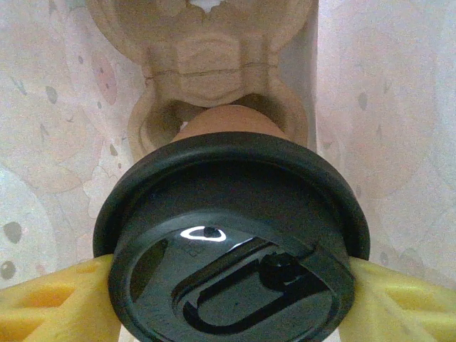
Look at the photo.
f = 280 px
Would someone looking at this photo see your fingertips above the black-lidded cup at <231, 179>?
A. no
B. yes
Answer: A. no
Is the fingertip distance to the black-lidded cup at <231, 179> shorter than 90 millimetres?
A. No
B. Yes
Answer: B. Yes
